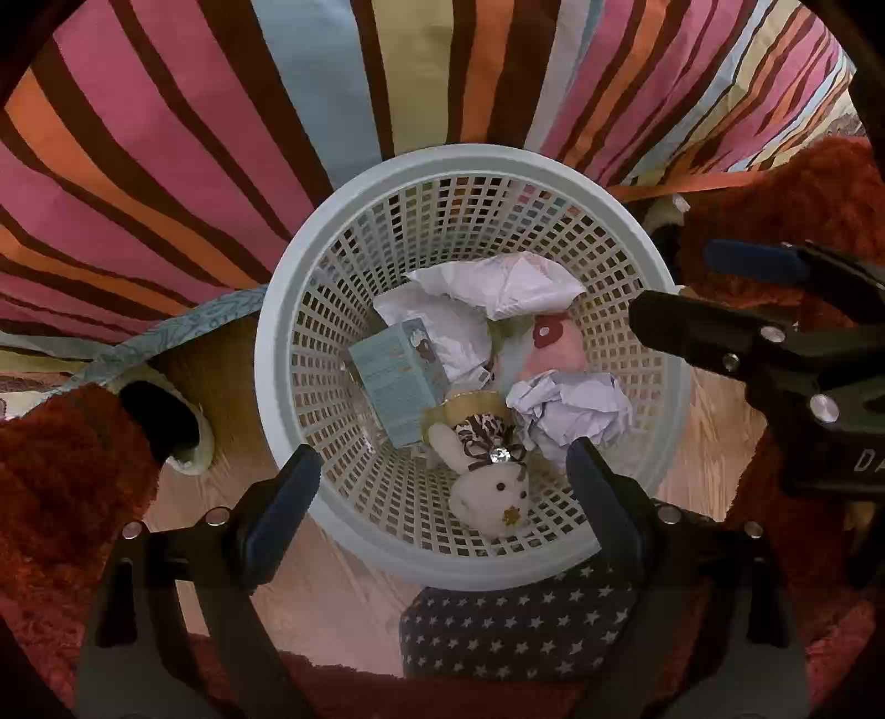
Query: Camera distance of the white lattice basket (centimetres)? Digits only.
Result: 19.0
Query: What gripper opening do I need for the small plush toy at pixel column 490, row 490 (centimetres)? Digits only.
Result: 4.3
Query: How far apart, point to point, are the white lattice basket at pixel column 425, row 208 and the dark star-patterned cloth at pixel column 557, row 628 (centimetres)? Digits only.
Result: 25.9
